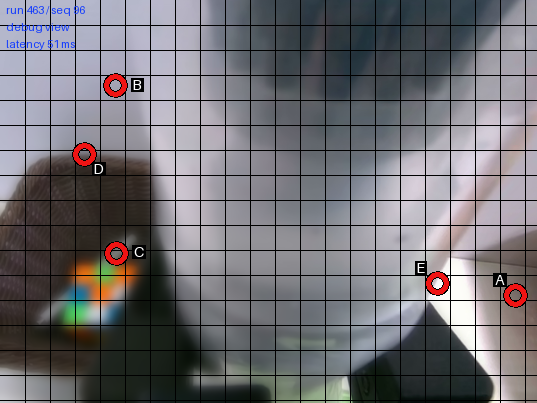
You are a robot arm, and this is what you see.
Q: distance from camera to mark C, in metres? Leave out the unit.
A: 0.407
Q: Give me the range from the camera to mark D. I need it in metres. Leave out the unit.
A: 0.380
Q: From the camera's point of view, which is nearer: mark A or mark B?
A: mark B
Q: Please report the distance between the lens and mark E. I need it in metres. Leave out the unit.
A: 0.452
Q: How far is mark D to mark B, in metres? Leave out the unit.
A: 0.101
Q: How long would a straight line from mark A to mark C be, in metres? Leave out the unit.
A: 0.433
